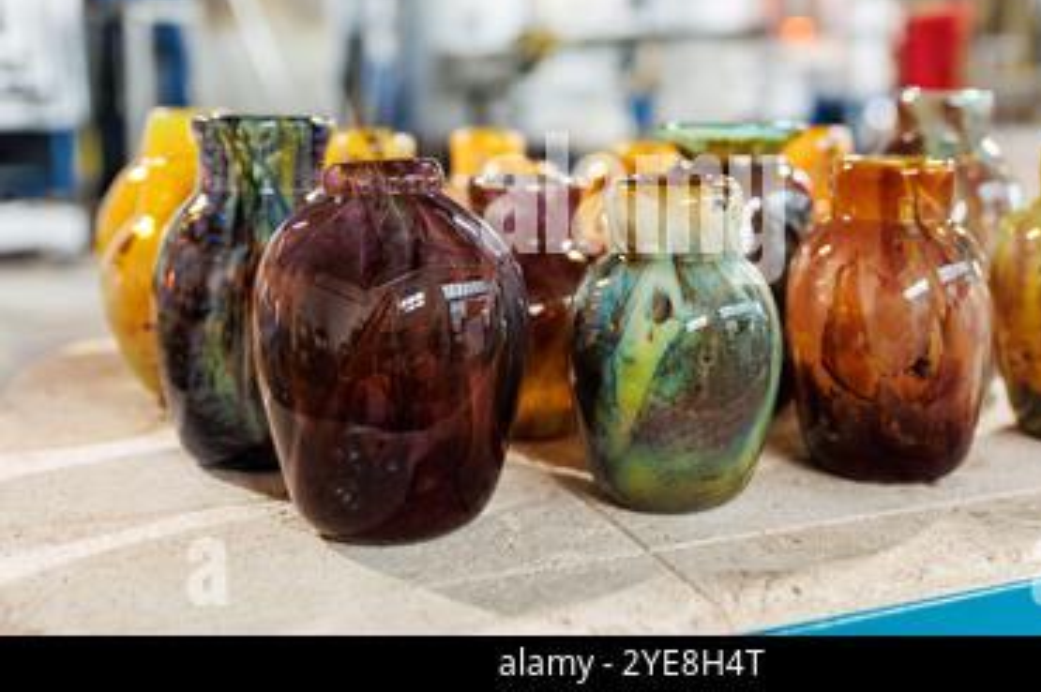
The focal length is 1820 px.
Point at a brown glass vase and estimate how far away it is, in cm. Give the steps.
Location: (389, 353)
Edges: (384, 161), (395, 541)
Span in pixels = sqrt((395 - 384)^2 + (541 - 161)^2) = 380 px
True span: about 13.0 cm
Depth = focal length * true span / span in pixels = 1820 * 13.0 / 380 = 62.3 cm
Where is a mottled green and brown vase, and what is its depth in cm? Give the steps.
Location: (226, 279)
Edges: (198, 459), (254, 116)
Span in pixels = sqrt((254 - 198)^2 + (459 - 116)^2) = 348 px
True span: about 13.4 cm
Depth = focal length * true span / span in pixels = 1820 * 13.4 / 348 = 70.1 cm
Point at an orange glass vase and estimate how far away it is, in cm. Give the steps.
Location: (890, 324)
Edges: (887, 479), (890, 158)
Span in pixels = sqrt((890 - 887)^2 + (479 - 158)^2) = 321 px
True span: about 12.1 cm
Depth = focal length * true span / span in pixels = 1820 * 12.1 / 321 = 68.6 cm
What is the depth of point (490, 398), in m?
0.634
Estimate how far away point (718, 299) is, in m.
0.648
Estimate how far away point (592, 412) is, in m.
0.660
